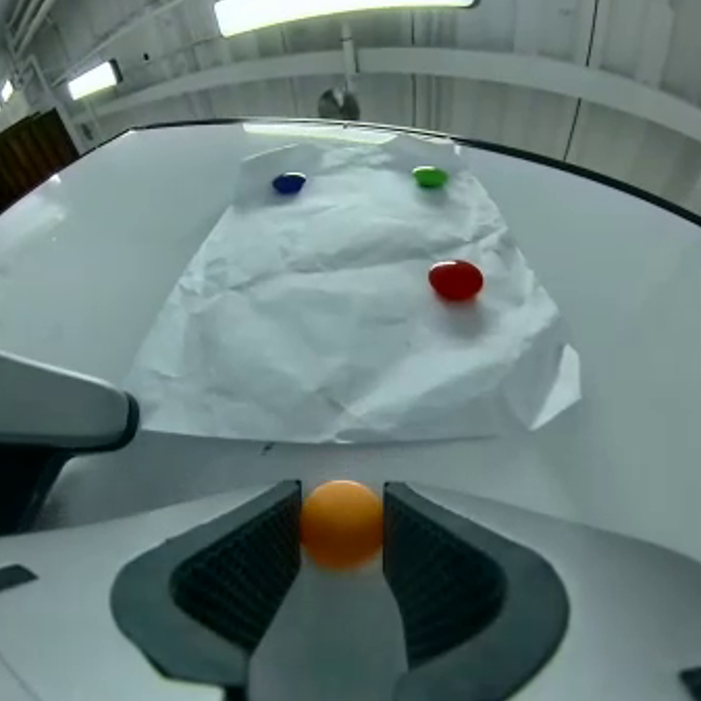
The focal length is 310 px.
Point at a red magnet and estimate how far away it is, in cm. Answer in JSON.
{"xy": [454, 281], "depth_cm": 16.5}
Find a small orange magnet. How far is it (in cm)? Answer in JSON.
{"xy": [340, 527], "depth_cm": 9.6}
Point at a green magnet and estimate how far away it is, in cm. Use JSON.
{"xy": [429, 175], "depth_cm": 24.7}
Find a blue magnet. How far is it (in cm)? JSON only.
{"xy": [290, 184], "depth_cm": 25.8}
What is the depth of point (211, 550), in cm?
6.0
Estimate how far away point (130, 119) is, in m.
2.333
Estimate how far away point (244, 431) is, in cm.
13.0
